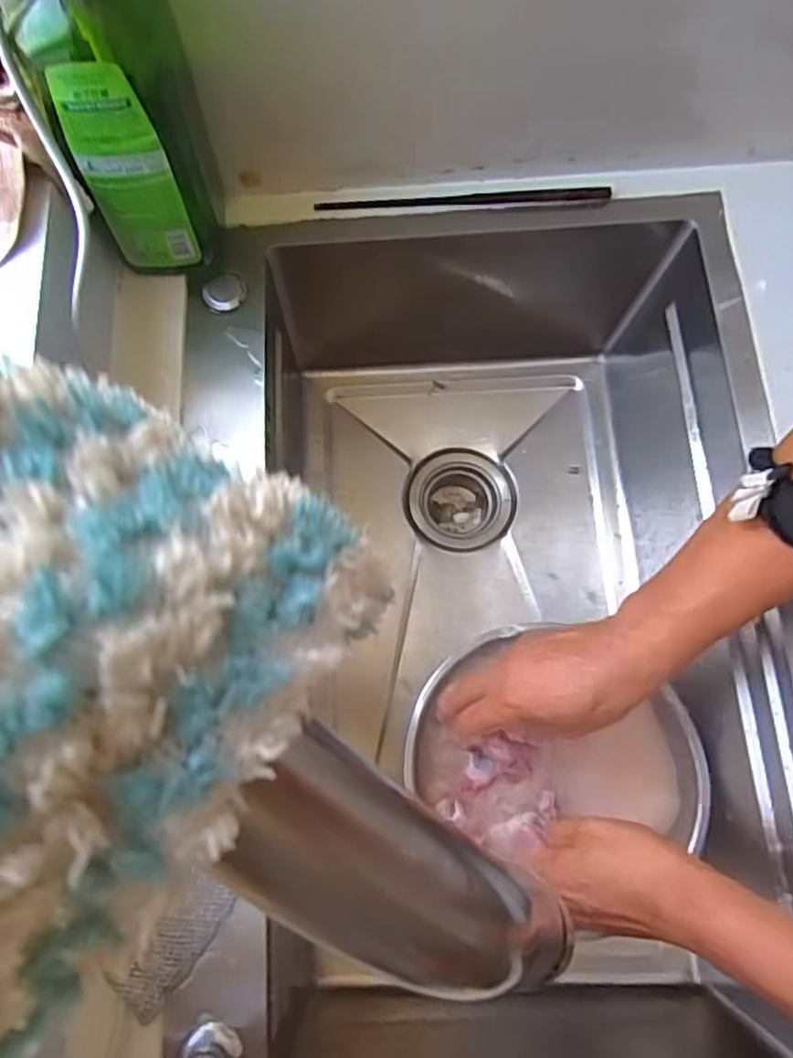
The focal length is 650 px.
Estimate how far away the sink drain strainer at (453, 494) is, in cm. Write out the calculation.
Endpoints: (403, 500), (517, 500)
Actual size ≈ 12.7 cm
Size in pixels = 517 - 403 = 114 px
Depth = focal length × actual size / size in pixels = 650 × 12.7 / 114 = 72.4 cm
